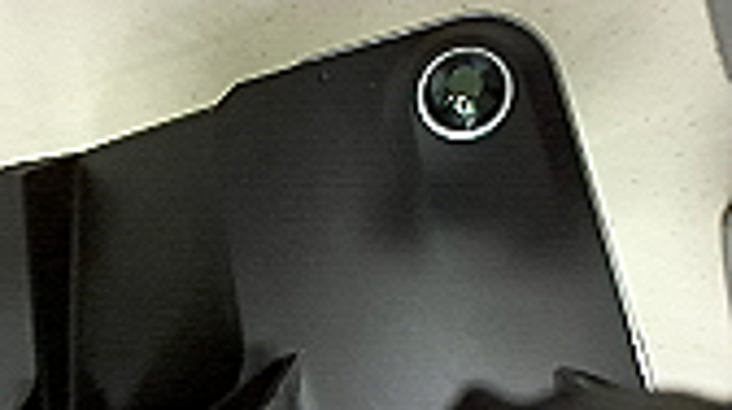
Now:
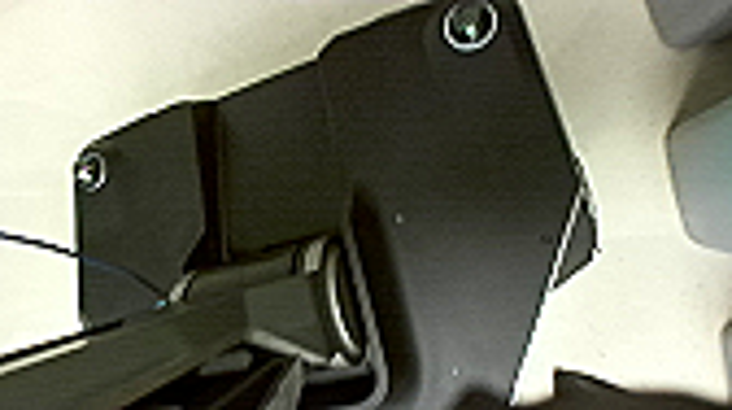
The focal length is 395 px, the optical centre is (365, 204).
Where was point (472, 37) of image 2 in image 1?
[468, 118]
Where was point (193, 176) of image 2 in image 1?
[24, 288]
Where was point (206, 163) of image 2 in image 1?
[51, 262]
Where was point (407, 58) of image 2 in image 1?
[355, 138]
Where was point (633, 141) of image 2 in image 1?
[677, 219]
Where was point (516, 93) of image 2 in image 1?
[541, 225]
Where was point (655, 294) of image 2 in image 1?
out of view
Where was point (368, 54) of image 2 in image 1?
[290, 123]
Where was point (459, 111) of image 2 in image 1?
[440, 244]
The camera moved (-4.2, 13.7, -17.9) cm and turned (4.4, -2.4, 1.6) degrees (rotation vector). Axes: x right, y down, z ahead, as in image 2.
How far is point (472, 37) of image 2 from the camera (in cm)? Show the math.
Match in image 1: (468, 118)
Lens distortion: small
With the camera's turn undone = (468, 118) rotated by (-4.4, 2.4, -1.6) degrees = (482, 145)
Parallax in y = 145 - 37 = 108 px
Pixels from centre = 145 - 204 = -59 px
Depth = (focal length * move down - pixels from centre * move ahead) / parallax = (395 * 13.7 - (-59) * (-17.9)) / 108 = (5411.5 - 1056.1) / 108 = 4355.4 / 108 = 40.3 cm
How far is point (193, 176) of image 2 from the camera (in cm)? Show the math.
Match in image 1: (24, 288)
Lens distortion: small
With the camera's turn undone = (24, 288) rotated by (-4.4, 2.4, -1.6) degrees = (48, 326)
Parallax in y = 326 - 176 = 150 px
Pixels from centre = 326 - 204 = 122 px
Depth = (focal length * move down - pixels from centre * move ahead) / parallax = (395 * 13.7 - 122 * (-17.9)) / 150 = (5411.5 - (-2183.8)) / 150 = 7595.3 / 150 = 50.6 cm
